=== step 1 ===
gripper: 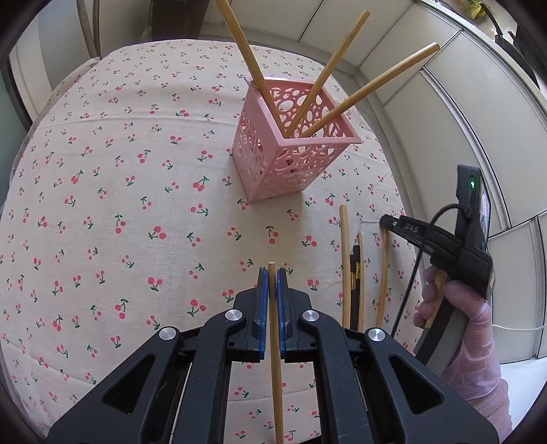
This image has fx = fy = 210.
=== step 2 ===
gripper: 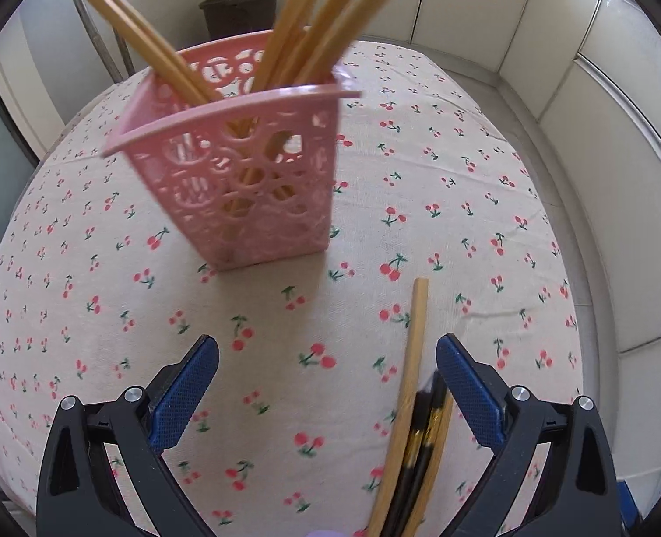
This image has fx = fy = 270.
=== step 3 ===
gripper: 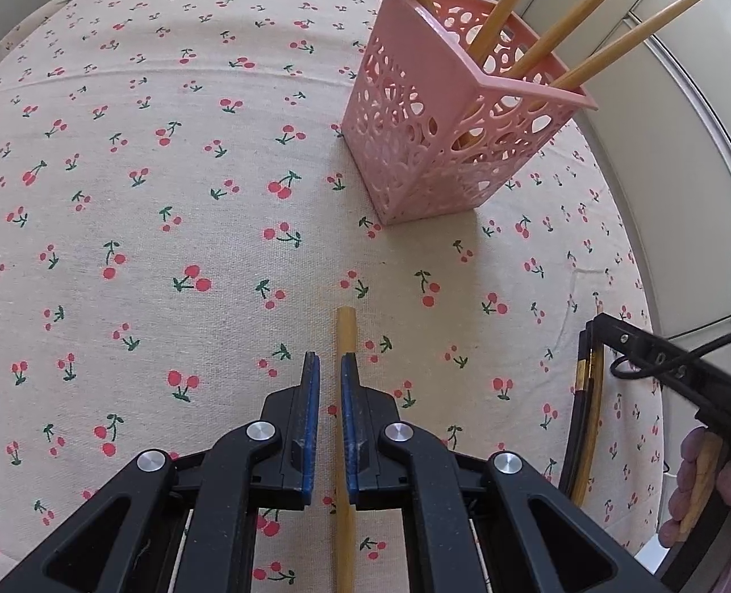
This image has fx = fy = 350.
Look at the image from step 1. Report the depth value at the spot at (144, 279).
Around 15.2 cm
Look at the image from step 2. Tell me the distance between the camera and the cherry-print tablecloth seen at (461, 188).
Around 18.1 cm
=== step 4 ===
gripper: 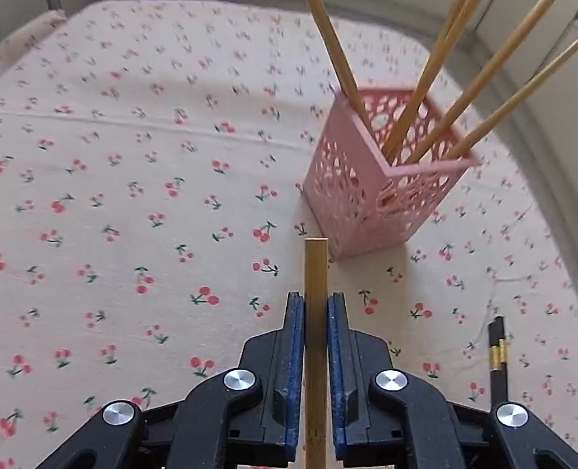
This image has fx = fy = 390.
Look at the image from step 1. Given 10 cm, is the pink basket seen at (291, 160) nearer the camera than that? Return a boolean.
False
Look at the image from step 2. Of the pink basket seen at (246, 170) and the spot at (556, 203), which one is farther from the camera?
The spot at (556, 203)
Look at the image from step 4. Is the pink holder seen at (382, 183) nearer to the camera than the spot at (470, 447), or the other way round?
The spot at (470, 447)
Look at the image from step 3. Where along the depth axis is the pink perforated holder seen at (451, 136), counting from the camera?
Around 11.1 cm
